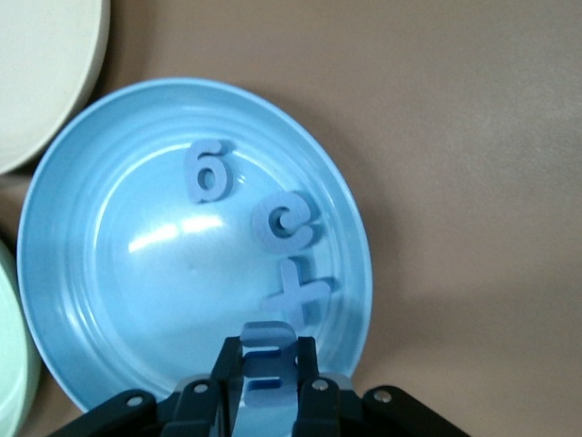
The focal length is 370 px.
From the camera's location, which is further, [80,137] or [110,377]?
[110,377]

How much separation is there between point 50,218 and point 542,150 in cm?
26.5

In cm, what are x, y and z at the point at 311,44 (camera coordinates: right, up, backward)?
(1.1, 8.9, -18.8)

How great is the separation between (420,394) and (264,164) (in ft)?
0.477

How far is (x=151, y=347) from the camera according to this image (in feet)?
0.731

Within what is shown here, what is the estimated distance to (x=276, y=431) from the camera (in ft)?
0.606

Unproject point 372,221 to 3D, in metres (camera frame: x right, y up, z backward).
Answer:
(0.042, -0.002, -0.187)

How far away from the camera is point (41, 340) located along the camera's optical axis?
0.697 feet

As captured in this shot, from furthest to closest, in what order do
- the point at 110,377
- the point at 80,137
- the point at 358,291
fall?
the point at 110,377 > the point at 80,137 > the point at 358,291

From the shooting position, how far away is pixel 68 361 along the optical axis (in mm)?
217

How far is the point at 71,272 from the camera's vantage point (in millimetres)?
225

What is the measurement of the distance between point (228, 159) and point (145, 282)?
9.1cm

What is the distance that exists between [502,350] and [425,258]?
5.8 centimetres

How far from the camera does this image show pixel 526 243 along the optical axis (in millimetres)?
171

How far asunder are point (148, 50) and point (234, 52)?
0.053 m

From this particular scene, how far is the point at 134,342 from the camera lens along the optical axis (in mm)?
226

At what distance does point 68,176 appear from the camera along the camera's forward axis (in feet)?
0.692

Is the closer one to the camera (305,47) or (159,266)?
(305,47)

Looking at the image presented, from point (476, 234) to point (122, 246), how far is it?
0.199 metres

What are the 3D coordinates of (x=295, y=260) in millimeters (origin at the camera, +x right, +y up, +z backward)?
(2, -22, -192)

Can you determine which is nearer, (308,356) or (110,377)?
(308,356)

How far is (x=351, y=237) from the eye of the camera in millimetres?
174

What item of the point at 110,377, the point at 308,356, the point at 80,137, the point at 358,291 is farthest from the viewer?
the point at 110,377
